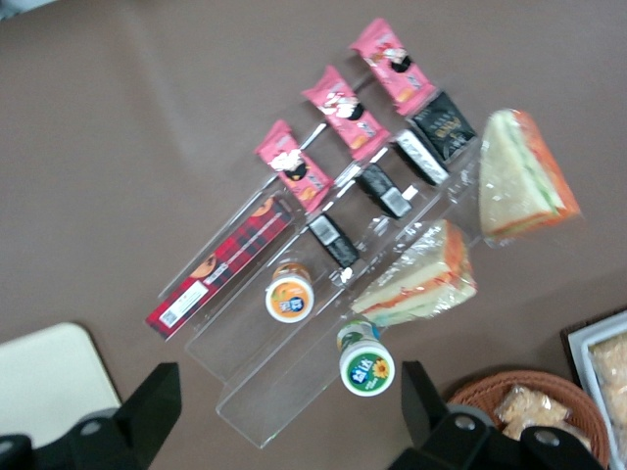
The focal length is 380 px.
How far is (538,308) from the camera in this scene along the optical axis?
617mm

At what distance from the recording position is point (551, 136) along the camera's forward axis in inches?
22.83

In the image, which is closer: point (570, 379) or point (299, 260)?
point (299, 260)

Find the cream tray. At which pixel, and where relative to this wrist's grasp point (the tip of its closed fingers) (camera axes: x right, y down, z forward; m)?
(44, 381), offset (-0.442, 0.188, 0.463)

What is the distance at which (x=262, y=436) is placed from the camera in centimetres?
48.3

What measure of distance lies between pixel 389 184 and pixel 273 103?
0.24m

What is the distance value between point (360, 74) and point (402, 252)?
0.905 ft

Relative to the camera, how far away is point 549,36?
1.836 feet

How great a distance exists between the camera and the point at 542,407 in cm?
59.9

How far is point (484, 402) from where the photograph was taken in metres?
0.61

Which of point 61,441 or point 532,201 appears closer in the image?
point 61,441

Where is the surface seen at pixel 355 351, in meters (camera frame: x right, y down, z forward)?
(0.038, 0.117, 0.380)

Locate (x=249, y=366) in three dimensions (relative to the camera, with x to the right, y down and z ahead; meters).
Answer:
(-0.098, 0.188, 0.539)

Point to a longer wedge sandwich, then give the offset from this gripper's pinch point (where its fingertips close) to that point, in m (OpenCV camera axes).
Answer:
(421, 276), offset (0.111, -0.013, 0.211)

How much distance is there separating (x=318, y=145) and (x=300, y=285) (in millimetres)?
241

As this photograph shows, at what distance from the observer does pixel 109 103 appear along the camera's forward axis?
0.56 meters

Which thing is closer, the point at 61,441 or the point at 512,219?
the point at 61,441

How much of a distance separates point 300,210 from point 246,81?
208 mm

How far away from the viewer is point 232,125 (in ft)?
1.87
